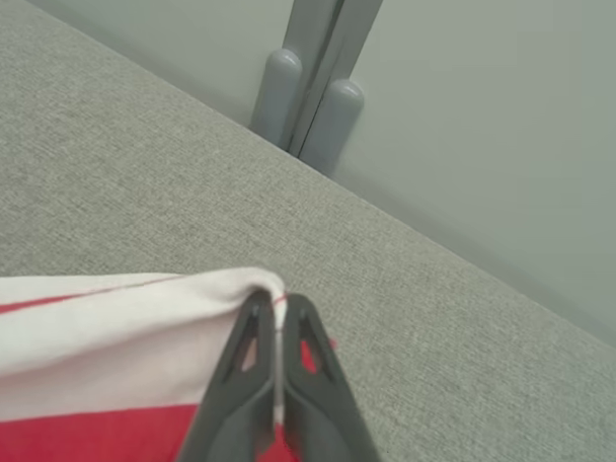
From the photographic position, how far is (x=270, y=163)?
246 mm

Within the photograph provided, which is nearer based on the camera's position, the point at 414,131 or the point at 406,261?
the point at 406,261

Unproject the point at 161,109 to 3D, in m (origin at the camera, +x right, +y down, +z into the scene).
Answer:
(-0.071, -0.059, 0.243)

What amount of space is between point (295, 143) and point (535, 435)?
44.6cm

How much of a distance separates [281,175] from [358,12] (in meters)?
0.281

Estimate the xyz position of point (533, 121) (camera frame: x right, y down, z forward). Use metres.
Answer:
(0.193, -0.093, 0.458)

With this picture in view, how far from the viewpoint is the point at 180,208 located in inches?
8.19

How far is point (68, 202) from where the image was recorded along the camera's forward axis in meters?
0.191

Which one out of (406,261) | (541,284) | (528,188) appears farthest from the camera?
(541,284)

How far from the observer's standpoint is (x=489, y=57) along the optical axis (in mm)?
439

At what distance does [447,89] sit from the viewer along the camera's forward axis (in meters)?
0.473

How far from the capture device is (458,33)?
0.437 metres

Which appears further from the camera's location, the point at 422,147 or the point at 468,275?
the point at 422,147

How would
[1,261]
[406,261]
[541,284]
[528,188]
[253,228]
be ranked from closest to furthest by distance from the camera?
[1,261] < [253,228] < [406,261] < [528,188] < [541,284]

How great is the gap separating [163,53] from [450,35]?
0.316 meters

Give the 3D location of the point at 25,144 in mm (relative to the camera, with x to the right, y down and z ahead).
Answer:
(-118, -37, 202)

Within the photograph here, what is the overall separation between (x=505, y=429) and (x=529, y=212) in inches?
14.34

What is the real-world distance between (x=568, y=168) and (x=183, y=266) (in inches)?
15.84

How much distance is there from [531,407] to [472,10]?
328mm

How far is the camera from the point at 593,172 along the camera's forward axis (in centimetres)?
46.7

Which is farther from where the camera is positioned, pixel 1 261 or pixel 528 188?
pixel 528 188

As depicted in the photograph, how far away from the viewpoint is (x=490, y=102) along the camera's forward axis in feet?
1.523

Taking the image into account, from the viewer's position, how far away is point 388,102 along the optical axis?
507mm
